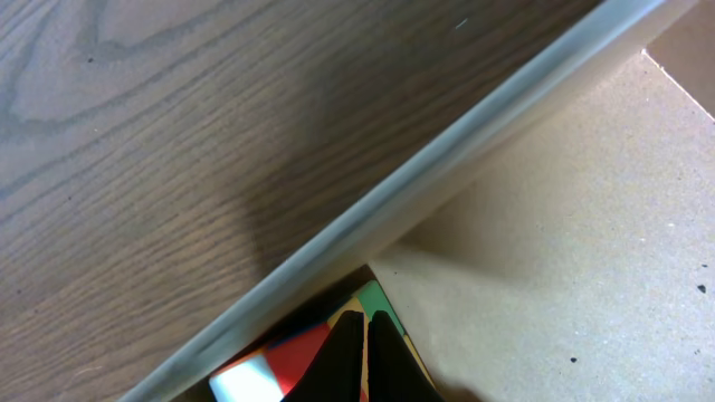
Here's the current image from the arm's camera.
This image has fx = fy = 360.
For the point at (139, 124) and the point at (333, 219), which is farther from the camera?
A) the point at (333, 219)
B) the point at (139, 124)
B)
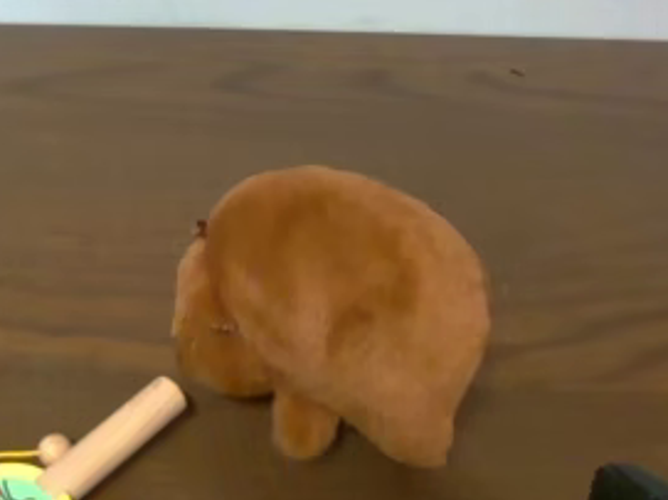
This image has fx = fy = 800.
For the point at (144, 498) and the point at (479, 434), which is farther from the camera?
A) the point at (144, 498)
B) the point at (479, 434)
B)
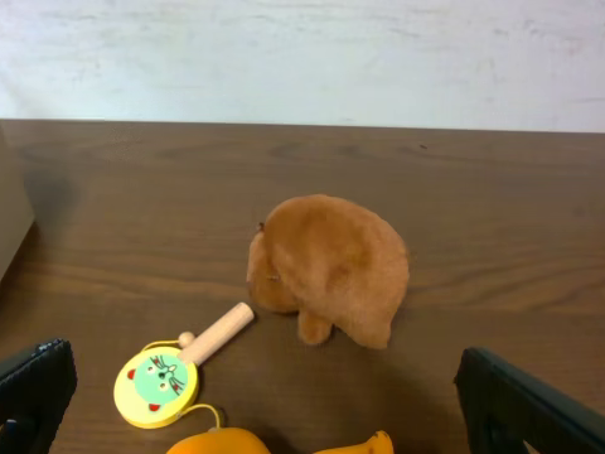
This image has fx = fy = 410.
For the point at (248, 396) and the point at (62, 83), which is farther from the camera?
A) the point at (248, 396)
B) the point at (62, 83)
B)
